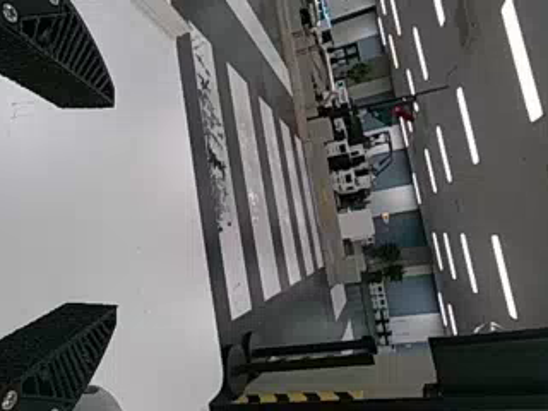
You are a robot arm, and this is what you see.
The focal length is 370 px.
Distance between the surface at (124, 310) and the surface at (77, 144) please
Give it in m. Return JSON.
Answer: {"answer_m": 0.22}
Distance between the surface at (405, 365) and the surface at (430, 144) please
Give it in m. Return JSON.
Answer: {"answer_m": 7.99}
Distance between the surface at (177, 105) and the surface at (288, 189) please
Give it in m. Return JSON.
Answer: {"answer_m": 4.23}
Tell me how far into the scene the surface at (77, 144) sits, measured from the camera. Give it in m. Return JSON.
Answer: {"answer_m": 0.44}
